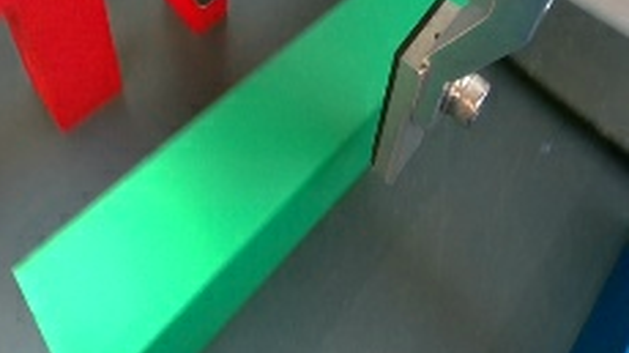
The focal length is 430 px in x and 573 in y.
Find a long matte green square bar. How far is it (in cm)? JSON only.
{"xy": [132, 291], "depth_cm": 11.6}
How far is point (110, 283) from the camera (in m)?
0.117
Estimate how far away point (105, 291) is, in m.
0.116
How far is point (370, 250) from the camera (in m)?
0.169
